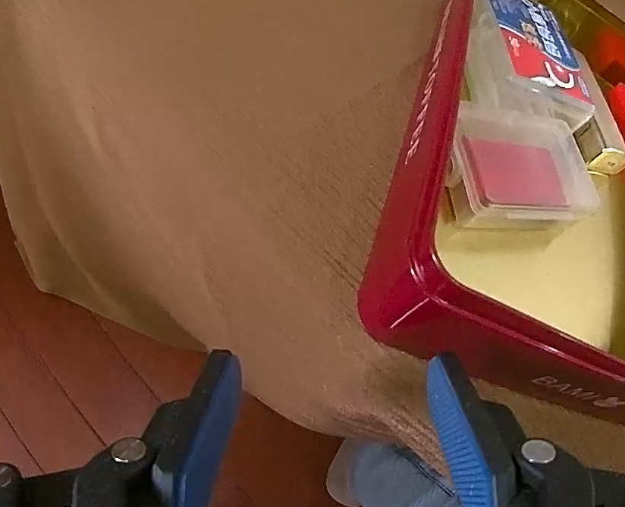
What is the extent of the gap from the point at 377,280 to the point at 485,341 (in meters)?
0.040

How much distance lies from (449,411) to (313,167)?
0.415ft

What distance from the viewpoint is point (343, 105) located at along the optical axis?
211mm

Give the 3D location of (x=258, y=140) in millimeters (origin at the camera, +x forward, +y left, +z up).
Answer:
(195, 24, 49)

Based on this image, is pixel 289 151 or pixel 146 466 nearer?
pixel 146 466

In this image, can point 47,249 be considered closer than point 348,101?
No

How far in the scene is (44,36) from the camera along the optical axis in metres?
0.208

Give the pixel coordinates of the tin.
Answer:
[417,167]

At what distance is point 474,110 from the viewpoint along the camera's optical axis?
0.183 metres

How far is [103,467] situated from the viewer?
0.230 feet

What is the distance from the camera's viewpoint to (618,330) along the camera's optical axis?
187 mm

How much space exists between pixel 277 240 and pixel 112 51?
13.1 cm

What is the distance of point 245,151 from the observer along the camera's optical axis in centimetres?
19.2

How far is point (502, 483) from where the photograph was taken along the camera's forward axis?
0.223ft

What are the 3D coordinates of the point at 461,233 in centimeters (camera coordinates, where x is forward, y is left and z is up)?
(18.4, -6.1, 0.8)

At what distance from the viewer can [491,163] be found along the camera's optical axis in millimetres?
175

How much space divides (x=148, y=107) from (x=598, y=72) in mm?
278
